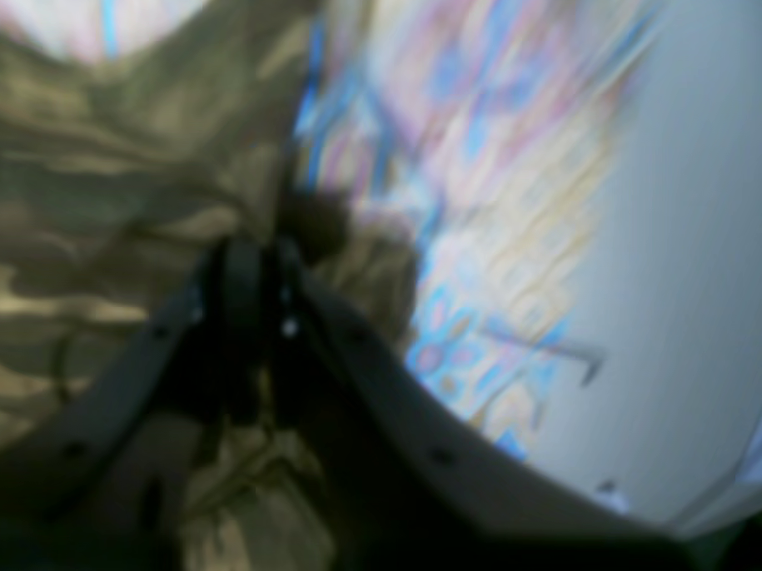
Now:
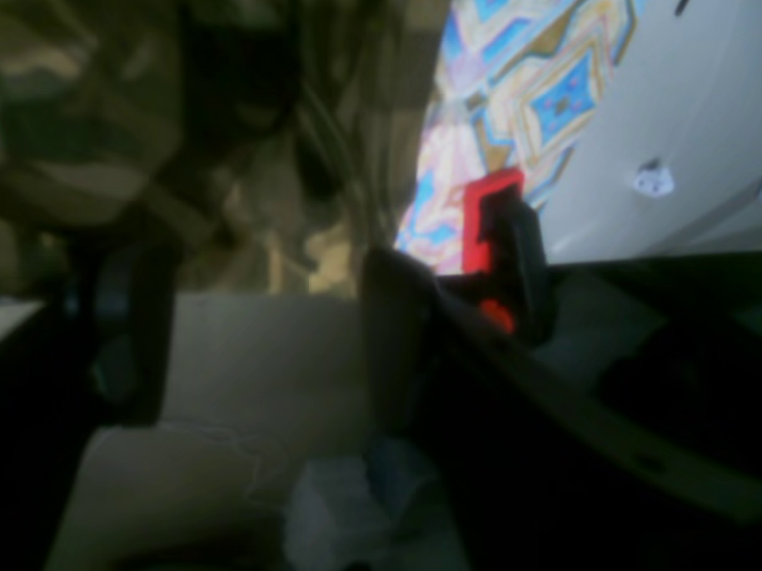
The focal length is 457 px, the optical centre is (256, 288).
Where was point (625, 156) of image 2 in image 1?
[581, 479]
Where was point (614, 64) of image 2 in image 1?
[539, 425]
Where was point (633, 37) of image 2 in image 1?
[548, 408]
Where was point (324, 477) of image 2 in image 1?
out of view
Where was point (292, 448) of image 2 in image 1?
out of view
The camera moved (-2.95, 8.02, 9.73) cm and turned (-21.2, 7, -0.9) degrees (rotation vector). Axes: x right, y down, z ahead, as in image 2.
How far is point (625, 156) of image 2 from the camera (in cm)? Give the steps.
Same point in image 1: (581, 479)
Lens distortion: small
Without the rotation = (581, 479) rotated by (21.2, -7, 0.9) degrees = (482, 297)
Disparity in x = 482 - 625 = -143 px
Pixels from centre = 482 - 256 = 226 px
Depth = (focal length × move right - pixels from centre × move ahead) / disparity = (457 × (-2.95) - 226 × 9.73) / (-143) = (-1348.15 - 2198.98) / (-143) = -3547.13 / (-143) = 24.8 cm
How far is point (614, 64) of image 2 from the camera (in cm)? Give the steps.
Same point in image 1: (539, 425)
Lens distortion: small
Without the rotation = (539, 425) rotated by (21.2, -7, 0.9) degrees = (457, 252)
Disparity in y = 252 - 64 = 188 px
Pixels from centre = 252 - 288 = -36 px
Depth = (focal length × move down - pixels from centre × move ahead) / disparity = (457 × 8.02 - (-36) × 9.73) / 188 = (3665.14 - (-350.28)) / 188 = 4015.42 / 188 = 21.4 cm
